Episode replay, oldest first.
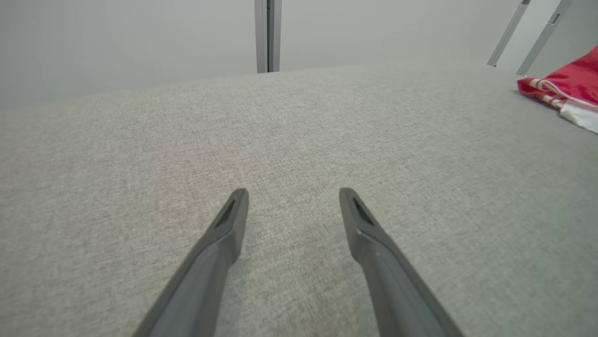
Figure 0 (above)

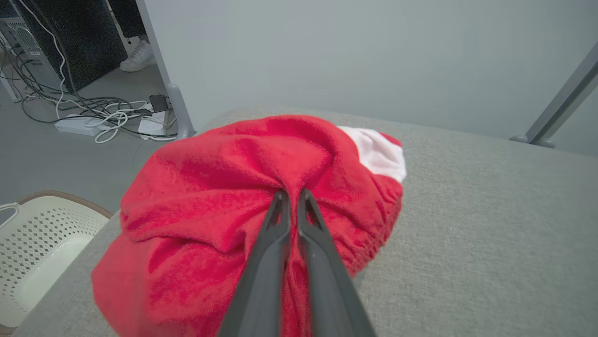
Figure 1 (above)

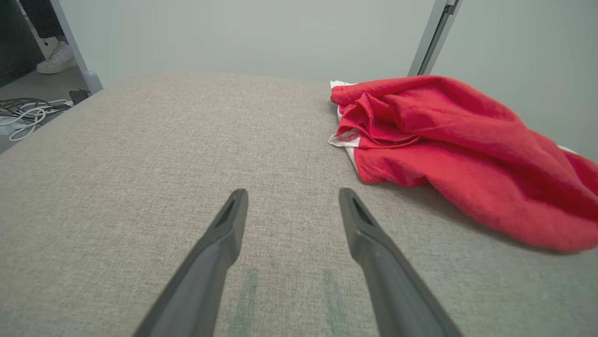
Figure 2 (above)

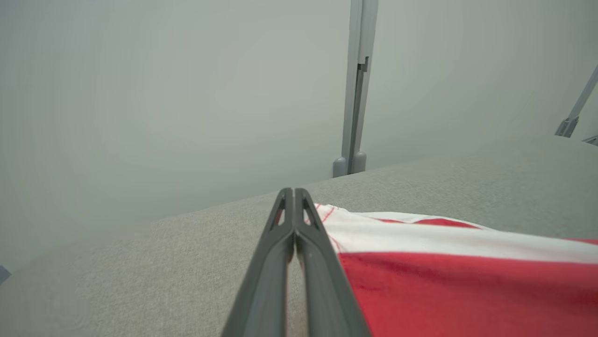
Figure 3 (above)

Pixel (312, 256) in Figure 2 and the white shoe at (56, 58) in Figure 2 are 171.6cm apart.
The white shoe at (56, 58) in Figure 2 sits 109.9cm from the camera.
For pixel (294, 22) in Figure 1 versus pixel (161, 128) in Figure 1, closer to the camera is pixel (294, 22) in Figure 1.
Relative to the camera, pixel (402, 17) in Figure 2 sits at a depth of 55.7cm.
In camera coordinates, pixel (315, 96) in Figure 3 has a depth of 54.8cm.
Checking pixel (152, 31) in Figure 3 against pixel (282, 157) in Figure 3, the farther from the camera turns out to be pixel (282, 157) in Figure 3.
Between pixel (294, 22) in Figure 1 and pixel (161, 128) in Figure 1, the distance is 69.7cm.
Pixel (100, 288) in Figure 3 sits 23.1cm from the camera.
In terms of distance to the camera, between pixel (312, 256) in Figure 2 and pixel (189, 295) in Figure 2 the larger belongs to pixel (312, 256) in Figure 2.
